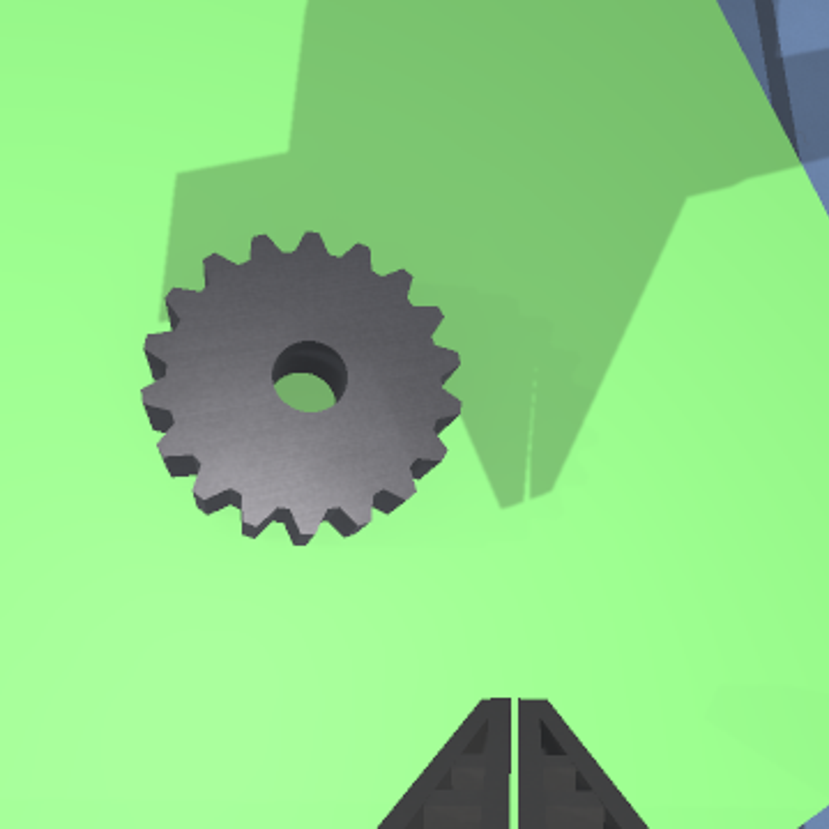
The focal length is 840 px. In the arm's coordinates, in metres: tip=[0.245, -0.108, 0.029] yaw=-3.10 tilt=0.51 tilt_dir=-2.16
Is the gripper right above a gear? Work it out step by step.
Gear: at (318, 339)
Spot straight below the gripper: (460, 702)
Offset right in the picture ~ -0.029 m
Offset up in the picture ~ 0.057 m
Picture right, in the arm's axes = (cos(yaw), sin(yaw)) = (cos(-3.10), sin(-3.10)) = (-0.999, -0.042)
Picture up, in the arm's axes = (-sin(yaw), cos(yaw)) = (0.042, -0.999)
Move = offset right * picture right + offset up * picture up = -0.029 * (-0.999, -0.042) + 0.057 * (0.042, -0.999) = (0.031, -0.056) m
New position = tip + move = (0.245, -0.108) + (0.031, -0.056) = (0.276, -0.164) m
Distance to move = sqrt(0.031**2 + (-0.056)**2) = 0.064 m
Lined up (within 0.02 m)? 0.064 >= 0.02, so no
